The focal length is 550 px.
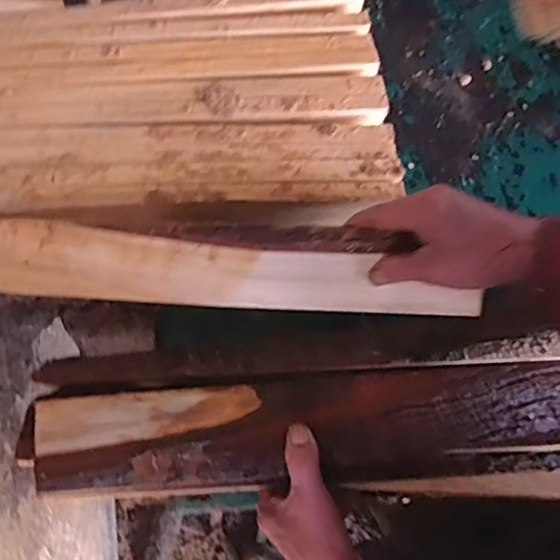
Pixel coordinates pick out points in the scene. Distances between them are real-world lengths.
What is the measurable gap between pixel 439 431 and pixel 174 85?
1.324 ft

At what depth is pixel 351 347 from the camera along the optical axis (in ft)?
1.69

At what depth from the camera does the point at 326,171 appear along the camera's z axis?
0.53 m

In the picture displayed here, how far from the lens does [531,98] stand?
2.206 feet

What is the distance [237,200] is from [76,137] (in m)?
0.16

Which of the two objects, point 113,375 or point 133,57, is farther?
point 133,57

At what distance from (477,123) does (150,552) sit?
1073 mm

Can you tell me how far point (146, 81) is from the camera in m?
0.53

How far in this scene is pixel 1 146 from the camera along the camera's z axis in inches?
18.99

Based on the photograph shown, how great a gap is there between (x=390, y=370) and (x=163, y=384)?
19.3cm

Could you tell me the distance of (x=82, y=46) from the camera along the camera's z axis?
0.53 m

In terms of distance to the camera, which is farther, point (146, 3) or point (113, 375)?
point (146, 3)

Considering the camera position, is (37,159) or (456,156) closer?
(37,159)

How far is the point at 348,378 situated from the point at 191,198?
0.21 m

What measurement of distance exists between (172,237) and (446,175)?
1.106 feet

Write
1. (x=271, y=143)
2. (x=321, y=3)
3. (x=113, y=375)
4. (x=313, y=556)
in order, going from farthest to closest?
1. (x=321, y=3)
2. (x=271, y=143)
3. (x=113, y=375)
4. (x=313, y=556)

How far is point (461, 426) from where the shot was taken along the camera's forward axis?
48.4 cm

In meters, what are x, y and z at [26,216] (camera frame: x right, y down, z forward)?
(-0.228, -0.057, 0.469)

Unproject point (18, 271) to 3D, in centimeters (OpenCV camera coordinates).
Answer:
(-24.1, -0.8, 48.0)

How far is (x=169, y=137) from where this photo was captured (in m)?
0.52

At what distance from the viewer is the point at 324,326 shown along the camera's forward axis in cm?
54.0

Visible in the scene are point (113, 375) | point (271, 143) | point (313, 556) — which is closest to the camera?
point (313, 556)

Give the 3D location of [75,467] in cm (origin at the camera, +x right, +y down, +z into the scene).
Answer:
(-16.4, 14.9, 42.6)
